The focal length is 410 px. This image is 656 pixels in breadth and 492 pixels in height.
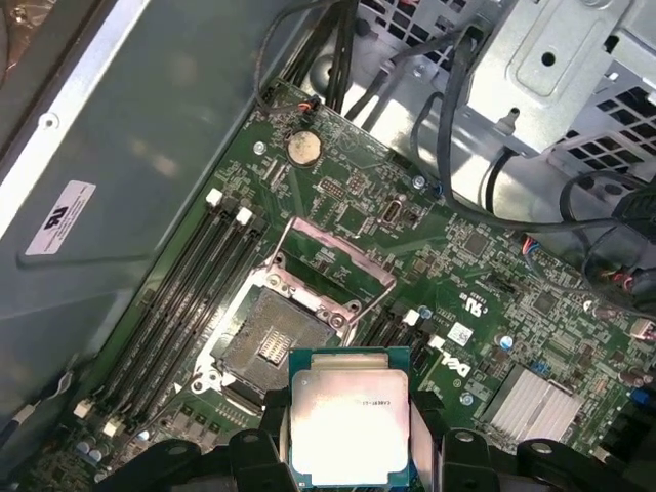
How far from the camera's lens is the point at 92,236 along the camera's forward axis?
170 mm

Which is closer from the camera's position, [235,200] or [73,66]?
[73,66]

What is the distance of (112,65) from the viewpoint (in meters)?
0.107

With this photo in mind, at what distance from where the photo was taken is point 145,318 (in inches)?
9.95

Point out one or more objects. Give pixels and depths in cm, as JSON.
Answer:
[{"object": "black socket", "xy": [273, 343], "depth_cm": 25.6}, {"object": "cpu", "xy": [352, 420], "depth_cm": 14.2}]

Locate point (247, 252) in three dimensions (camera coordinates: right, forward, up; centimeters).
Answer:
(-5.0, 25.2, -0.1)

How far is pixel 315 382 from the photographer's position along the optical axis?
0.142 meters

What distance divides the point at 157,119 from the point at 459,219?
7.23 inches

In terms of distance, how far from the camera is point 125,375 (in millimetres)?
253

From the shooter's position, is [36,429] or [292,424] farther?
[36,429]

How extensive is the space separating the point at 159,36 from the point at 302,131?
0.127 metres

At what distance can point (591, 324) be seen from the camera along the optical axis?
0.861 ft

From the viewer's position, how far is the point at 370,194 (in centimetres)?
25.7

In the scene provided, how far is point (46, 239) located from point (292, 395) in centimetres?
10.2

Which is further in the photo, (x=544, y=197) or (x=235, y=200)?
(x=544, y=197)

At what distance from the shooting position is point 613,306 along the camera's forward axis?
0.258 metres

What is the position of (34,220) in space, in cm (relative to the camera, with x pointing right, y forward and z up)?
(-9.5, 13.0, 1.0)

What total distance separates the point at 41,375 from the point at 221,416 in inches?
4.06
